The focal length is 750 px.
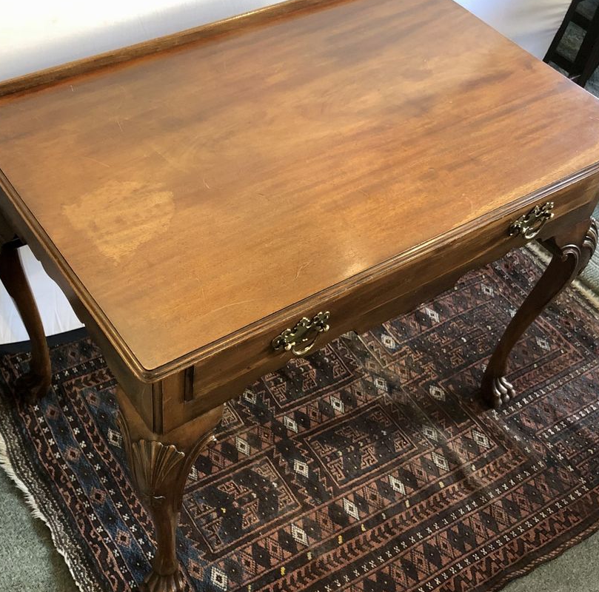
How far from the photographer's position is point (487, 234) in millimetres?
1087

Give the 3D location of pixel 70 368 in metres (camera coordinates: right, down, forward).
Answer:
(-0.49, 0.15, 1.59)

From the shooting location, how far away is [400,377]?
5.49 ft

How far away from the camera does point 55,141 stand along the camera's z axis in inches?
40.2

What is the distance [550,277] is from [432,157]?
0.43 metres

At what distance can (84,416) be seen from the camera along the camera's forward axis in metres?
1.52

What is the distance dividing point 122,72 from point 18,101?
16 centimetres

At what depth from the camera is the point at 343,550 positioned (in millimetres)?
1403

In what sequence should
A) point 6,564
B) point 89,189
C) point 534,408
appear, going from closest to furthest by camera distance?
point 89,189
point 6,564
point 534,408

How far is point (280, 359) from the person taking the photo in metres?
0.99

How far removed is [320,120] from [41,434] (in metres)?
0.85

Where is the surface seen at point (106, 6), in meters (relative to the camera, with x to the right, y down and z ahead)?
(-0.31, -0.46, 1.19)

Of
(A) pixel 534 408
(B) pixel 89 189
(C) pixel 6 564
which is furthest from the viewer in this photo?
(A) pixel 534 408

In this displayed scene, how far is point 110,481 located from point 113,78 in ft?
2.47

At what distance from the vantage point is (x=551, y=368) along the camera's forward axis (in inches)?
68.3

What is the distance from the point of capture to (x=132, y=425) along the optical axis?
3.19 feet

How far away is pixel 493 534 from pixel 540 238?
603 millimetres

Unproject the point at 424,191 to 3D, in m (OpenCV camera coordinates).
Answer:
(0.17, -0.14, 1.04)

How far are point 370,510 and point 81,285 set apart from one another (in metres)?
0.82

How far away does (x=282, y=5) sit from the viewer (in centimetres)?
127

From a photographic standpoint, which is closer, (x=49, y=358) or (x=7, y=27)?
(x=7, y=27)

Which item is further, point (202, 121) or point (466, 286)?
point (466, 286)

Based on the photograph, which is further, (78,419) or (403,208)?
(78,419)
